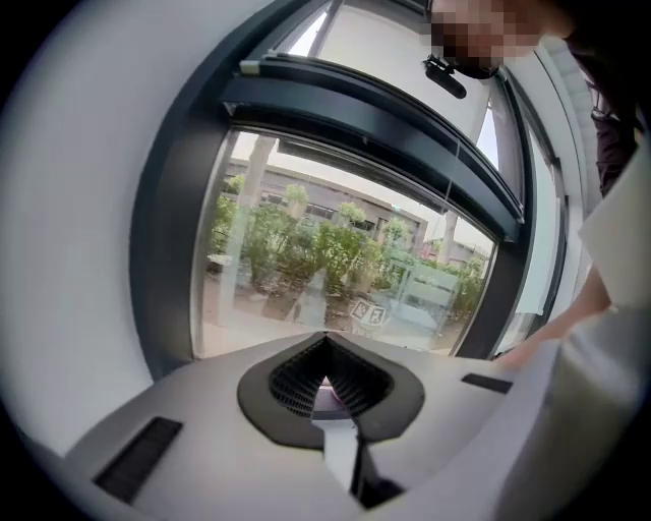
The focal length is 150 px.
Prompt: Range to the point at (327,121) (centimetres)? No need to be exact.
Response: It's about 18 cm away.

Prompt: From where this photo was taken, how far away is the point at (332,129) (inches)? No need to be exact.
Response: Around 8 in.

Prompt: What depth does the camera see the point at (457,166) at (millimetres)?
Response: Somewhere near 207 mm.

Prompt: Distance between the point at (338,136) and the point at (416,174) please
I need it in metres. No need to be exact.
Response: My estimate is 0.16 m.

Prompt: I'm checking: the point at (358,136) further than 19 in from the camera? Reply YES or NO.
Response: NO

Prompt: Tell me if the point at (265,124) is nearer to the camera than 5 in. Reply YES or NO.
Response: NO

